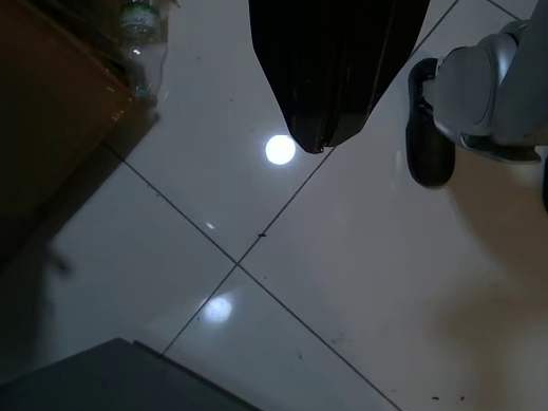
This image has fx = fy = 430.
### In this image, is pixel 392,304 over 0.9 m away from the camera? Answer yes or no.
no

### In this image, is pixel 344,335 over 0.3 m away from the camera? Answer yes or no.
yes

### In this image, is pixel 405,113 over 1 m away from the camera? Answer yes or no.
no

### In this image, is pixel 113,39 over 0.4 m away from the camera? Answer yes or no.
yes

### In this image, is pixel 24,290 over 0.35 m away from the camera? Answer yes or no.
yes

### In this image, is pixel 157,16 over 1 m away from the camera? Answer yes or no.
no

